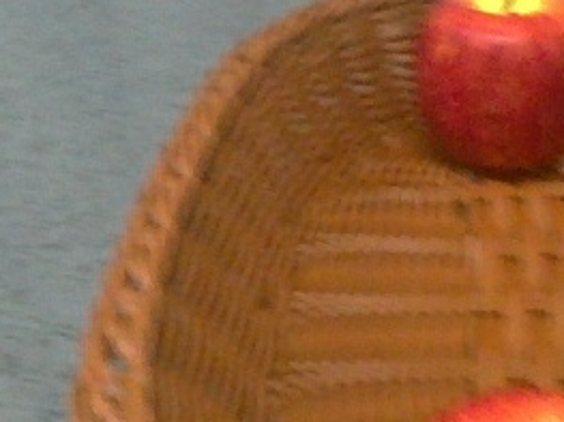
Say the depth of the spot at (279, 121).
About 336 mm
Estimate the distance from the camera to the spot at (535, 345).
About 279 mm
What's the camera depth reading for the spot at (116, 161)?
About 398 mm
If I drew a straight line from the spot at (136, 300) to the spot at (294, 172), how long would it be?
About 133 mm
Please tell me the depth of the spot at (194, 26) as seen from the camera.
About 522 mm
